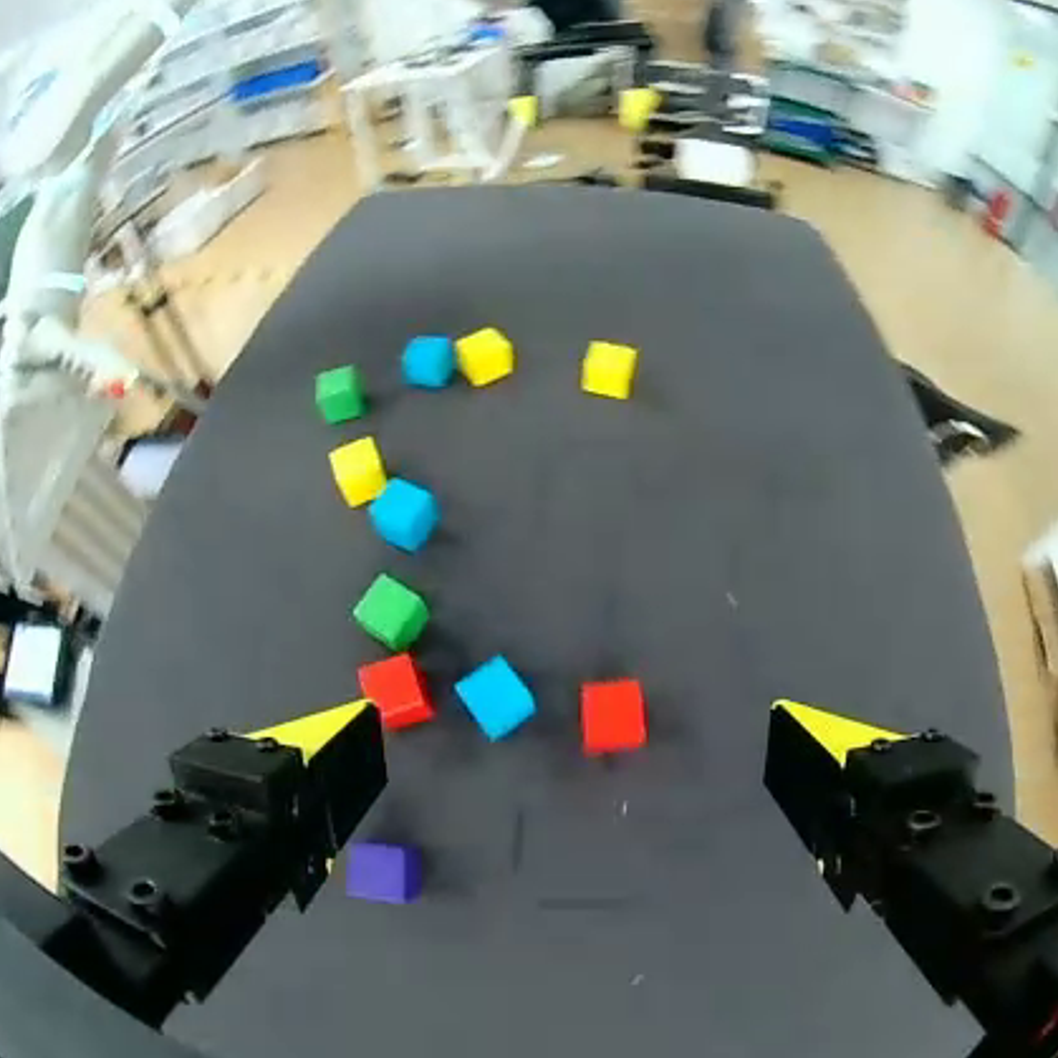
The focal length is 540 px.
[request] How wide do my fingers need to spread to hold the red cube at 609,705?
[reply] Around 31 millimeters
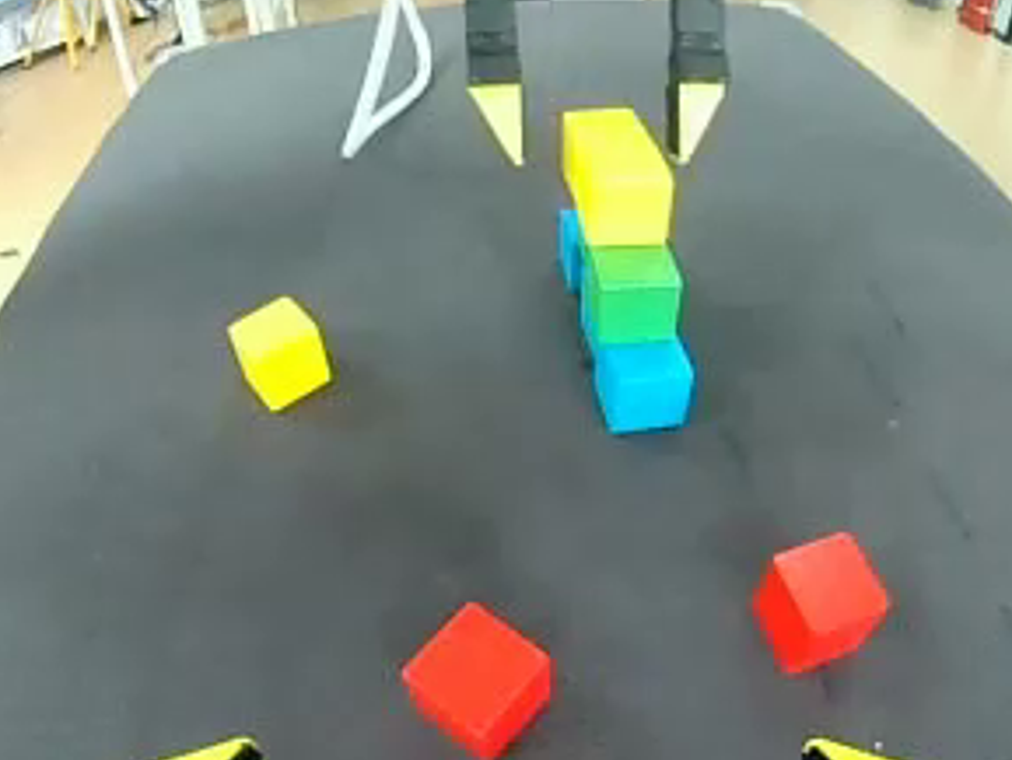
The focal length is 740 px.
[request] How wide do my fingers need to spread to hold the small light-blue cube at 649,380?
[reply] Around 37 millimeters
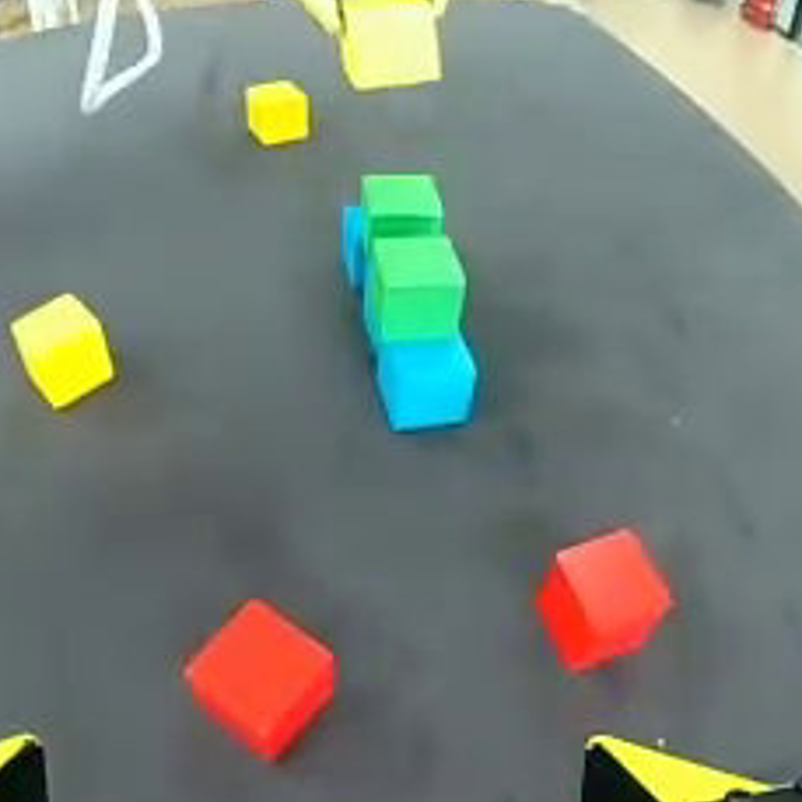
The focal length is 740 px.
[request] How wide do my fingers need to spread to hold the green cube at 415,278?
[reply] Around 35 millimeters
